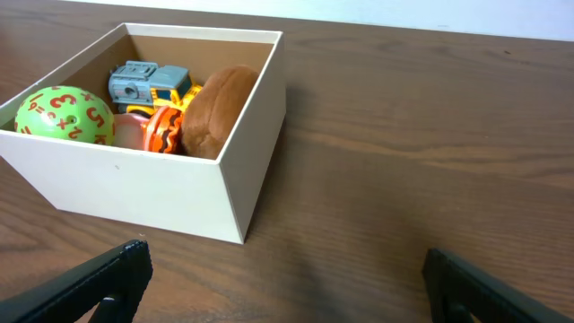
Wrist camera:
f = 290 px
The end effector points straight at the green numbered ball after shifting 166 mm left and 14 mm up.
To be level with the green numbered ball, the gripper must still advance 137 mm.
